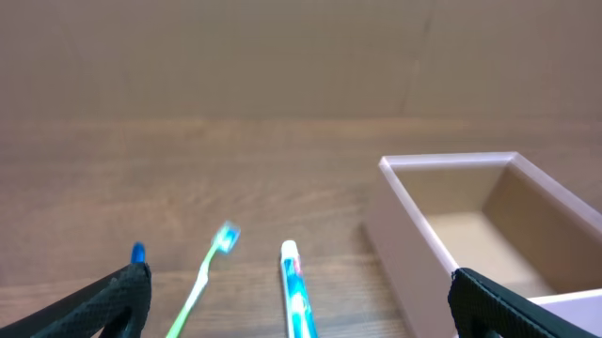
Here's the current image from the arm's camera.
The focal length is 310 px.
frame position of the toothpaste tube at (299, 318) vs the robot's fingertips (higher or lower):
Lower
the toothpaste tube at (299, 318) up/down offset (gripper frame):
174 millimetres down
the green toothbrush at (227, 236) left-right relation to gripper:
Left
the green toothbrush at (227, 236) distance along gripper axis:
220 millimetres
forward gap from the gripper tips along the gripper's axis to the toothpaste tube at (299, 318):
121 millimetres
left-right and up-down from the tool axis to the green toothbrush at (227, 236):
89 millimetres left / 158 millimetres down
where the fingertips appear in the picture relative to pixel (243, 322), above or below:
Above
